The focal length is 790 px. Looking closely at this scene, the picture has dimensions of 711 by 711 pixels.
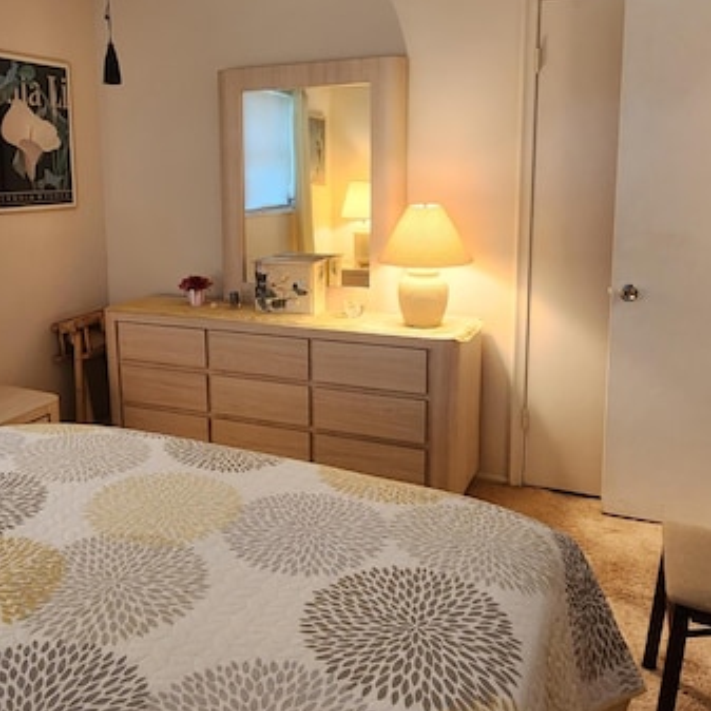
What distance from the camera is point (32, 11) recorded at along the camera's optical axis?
3363 millimetres

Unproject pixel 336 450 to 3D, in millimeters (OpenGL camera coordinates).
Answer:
(-86, -384, -3238)

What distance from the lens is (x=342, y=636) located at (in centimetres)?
123

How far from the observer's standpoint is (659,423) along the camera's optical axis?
3.05 metres

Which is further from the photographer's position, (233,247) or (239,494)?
(233,247)

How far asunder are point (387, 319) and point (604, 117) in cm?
116

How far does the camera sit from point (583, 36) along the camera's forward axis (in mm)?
3008

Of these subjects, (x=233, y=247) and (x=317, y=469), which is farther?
(x=233, y=247)

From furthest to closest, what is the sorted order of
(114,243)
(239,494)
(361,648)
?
1. (114,243)
2. (239,494)
3. (361,648)

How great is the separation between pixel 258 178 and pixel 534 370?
148 centimetres

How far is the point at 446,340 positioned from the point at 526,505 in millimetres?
804

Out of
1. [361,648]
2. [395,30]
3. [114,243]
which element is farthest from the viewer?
[114,243]

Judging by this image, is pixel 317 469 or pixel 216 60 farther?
pixel 216 60

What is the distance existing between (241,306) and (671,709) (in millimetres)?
2342

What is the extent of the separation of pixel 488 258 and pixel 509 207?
0.74 feet

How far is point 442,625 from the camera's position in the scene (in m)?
1.26

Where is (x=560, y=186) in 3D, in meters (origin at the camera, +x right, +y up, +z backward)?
(0.80, 0.67, -3.16)

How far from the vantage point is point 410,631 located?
1244mm

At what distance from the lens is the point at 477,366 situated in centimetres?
336

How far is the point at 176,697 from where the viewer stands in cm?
109

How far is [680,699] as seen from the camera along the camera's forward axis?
7.14 ft

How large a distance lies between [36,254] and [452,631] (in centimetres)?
295

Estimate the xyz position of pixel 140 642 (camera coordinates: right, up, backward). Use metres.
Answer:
(-0.33, -0.44, -1.20)
